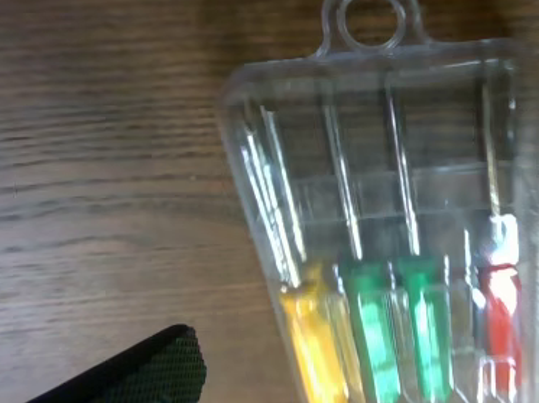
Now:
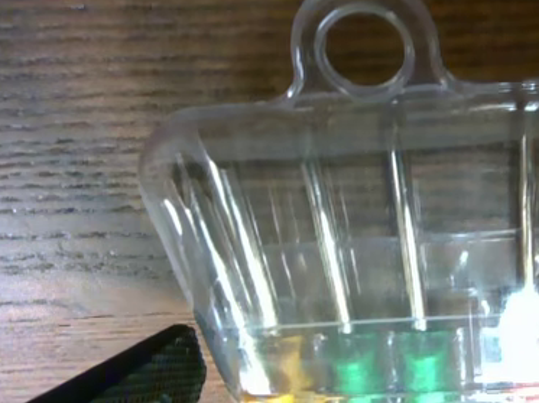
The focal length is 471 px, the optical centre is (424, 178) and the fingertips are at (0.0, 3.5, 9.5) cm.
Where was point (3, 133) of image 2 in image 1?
[105, 96]
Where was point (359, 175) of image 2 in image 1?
[367, 122]
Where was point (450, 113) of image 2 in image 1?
[432, 69]
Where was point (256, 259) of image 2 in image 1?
[290, 187]
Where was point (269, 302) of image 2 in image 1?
[298, 227]
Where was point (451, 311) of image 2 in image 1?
[437, 234]
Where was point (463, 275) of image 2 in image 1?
[444, 202]
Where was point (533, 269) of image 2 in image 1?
[498, 196]
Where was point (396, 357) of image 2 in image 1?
[395, 269]
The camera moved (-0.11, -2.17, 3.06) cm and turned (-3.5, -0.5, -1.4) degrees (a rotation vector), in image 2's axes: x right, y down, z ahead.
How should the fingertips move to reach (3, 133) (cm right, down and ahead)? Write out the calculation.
In image 1: (105, 96)
Lens distortion: small
Corrected for the turn = (105, 96) rotated by (3.5, 0.5, 1.4) degrees = (109, 59)
Shift in x = 109 − 3 = 106 px
Pixels from centre = 109 − 424 = -315 px
Depth = (focal length × move right − pixels from centre × move ahead) / shift = (471 × (-0.11) − (-315) × 3.06) / 106 = (-51.81 − (-963.9)) / 106 = 912.09 / 106 = 8.6 cm
Right of the camera = (x − centre x) × depth / focal length = (3 − 424) × 8.6 / 471 = -7.7 cm
Down from the camera = (y − centre y) × depth / focal length = (133 − 178) × 8.6 / 471 = -0.8 cm
From the fingertips = (right, down, depth) − fingertips = (-7.7, -0.8, 8.6) − (0.0, 3.5, 9.5) = (-7.7, -4.3, -0.9) cm
Between the fingers? no
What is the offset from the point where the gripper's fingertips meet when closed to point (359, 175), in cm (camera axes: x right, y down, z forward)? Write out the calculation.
In image 1: (367, 122)
Lens distortion: small
Corrected for the turn = (367, 122) rotated by (3.5, 0.5, 1.4) degrees = (372, 91)
Shift in y = 91 − 175 = -84 px
Pixels from centre = 91 − 178 = -87 px
Depth = (focal length × move down − pixels from centre × move ahead) / shift = (471 × (-2.17) − (-87) × 3.06) / (-84) = (-1022.07 − (-266.22)) / (-84) = -755.85 / (-84) = 9.0 cm
Right of the camera = (x − centre x) × depth / focal length = (359 − 424) × 9.0 / 471 = -1.2 cm
Down from the camera = (y − centre y) × depth / focal length = (175 − 178) × 9.0 / 471 = -0.1 cm
From the fingertips = (right, down, depth) − fingertips = (-1.2, -0.1, 9.0) − (0.0, 3.5, 9.5) = (-1.2, -3.6, -0.5) cm
Between the fingers? no
